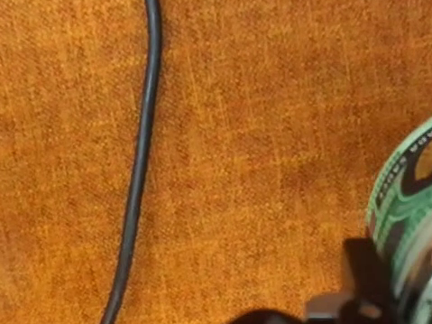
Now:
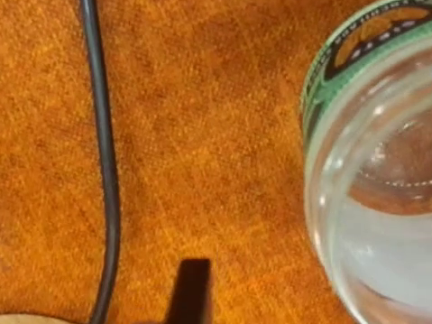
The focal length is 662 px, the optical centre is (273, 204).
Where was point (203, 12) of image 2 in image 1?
[245, 125]
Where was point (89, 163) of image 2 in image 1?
[110, 230]
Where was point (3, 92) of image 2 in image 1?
[53, 150]
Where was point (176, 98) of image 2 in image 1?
[202, 192]
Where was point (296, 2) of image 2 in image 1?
[326, 135]
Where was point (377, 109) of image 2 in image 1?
moved
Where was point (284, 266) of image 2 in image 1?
out of view
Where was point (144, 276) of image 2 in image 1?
out of view
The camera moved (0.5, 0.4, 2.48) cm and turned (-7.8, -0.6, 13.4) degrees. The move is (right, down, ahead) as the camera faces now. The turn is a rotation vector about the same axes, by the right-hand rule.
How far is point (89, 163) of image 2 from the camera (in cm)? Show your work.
Same point in image 1: (110, 230)
Lens distortion: small
With the camera's turn undone = (110, 230) rotated by (7.8, 0.6, -13.4) degrees = (117, 177)
Disparity in x = 117 - 89 = 28 px
Pixels from centre = 117 - 273 = -156 px
Depth = (focal length * move right - pixels from centre * move ahead) / disparity = (662 * 0.5 - (-156) * 2.48) / 28 = (331 - (-386.88)) / 28 = 717.88 / 28 = 25.6 cm
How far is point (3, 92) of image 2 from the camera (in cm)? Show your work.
Same point in image 1: (53, 150)
Lens distortion: small
With the camera's turn undone = (53, 150) rotated by (7.8, 0.6, -13.4) degrees = (40, 112)
Disparity in x = 40 - 3 = 37 px
Pixels from centre = 40 - 273 = -233 px
Depth = (focal length * move right - pixels from centre * move ahead) / disparity = (662 * 0.5 - (-233) * 2.48) / 37 = (331 - (-577.84)) / 37 = 908.84 / 37 = 24.6 cm
